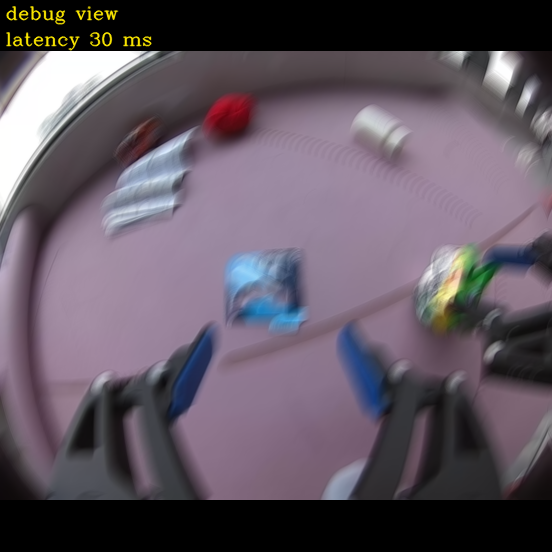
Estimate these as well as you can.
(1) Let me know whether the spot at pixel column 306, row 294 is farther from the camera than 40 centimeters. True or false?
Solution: false
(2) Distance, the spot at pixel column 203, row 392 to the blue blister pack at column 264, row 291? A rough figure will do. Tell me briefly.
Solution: Approximately 13 centimeters.
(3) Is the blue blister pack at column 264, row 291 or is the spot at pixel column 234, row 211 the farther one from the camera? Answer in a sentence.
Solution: The spot at pixel column 234, row 211 is the more distant one.
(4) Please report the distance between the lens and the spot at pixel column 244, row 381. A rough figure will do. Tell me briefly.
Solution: 19 centimeters.
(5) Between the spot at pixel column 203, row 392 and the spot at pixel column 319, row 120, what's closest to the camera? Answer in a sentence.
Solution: The nearer one is the spot at pixel column 203, row 392.
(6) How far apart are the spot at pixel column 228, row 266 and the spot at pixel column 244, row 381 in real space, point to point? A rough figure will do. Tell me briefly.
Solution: 12 centimeters
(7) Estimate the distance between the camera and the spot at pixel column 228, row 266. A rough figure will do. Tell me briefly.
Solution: 23 centimeters from the camera.
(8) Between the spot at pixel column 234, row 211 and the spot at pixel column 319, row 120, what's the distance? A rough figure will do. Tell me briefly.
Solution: About 24 centimeters apart.
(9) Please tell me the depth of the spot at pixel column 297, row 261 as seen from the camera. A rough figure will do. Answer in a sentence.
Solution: It's about 22 centimeters away.
